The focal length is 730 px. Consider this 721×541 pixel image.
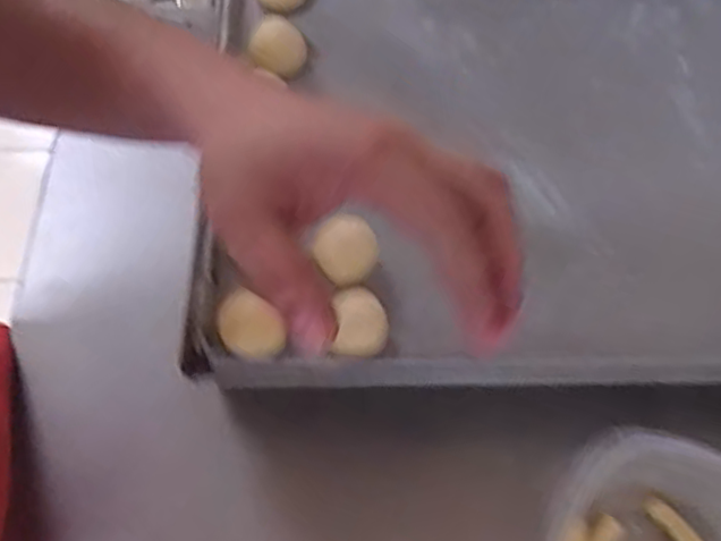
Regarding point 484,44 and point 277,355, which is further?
point 484,44

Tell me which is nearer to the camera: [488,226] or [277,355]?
[488,226]

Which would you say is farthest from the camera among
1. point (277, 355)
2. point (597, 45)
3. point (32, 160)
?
point (32, 160)

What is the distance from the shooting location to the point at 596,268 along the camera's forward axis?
46.5 cm

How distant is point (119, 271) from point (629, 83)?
1.319 feet

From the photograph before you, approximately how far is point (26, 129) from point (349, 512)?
4.381 feet

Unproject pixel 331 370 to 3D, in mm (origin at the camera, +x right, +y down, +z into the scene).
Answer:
(-16, 57, 420)

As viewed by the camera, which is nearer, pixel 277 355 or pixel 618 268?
pixel 277 355

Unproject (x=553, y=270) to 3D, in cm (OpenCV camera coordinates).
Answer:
(12.0, 0.0, 44.6)

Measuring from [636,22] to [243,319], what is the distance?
1.217ft

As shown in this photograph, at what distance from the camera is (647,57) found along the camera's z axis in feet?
1.75

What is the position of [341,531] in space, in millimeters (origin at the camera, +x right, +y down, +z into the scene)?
(-12, 172, 485)

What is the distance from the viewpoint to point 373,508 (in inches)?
19.24

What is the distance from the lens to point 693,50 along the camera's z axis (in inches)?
21.36

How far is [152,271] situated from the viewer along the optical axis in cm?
53.8

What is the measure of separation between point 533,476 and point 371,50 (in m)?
0.33

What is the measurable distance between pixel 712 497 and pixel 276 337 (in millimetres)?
287

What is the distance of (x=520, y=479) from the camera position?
484mm

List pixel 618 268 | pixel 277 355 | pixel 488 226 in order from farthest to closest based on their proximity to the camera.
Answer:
1. pixel 618 268
2. pixel 277 355
3. pixel 488 226

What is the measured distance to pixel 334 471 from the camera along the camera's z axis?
19.68 inches

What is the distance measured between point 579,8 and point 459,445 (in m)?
0.34

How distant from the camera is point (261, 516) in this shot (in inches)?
19.31

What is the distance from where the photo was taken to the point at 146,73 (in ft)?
1.07
